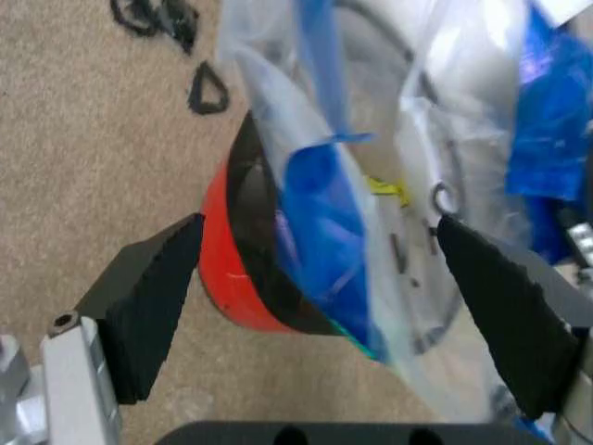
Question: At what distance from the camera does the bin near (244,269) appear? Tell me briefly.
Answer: 274 mm, roughly.

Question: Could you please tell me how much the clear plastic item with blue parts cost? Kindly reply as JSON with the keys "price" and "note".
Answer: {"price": null, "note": "The price can't be told from this photo."}

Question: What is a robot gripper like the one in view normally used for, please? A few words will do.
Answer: Grasping and holding objects

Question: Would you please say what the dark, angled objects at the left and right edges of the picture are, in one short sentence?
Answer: They are the fingers of the gripper.

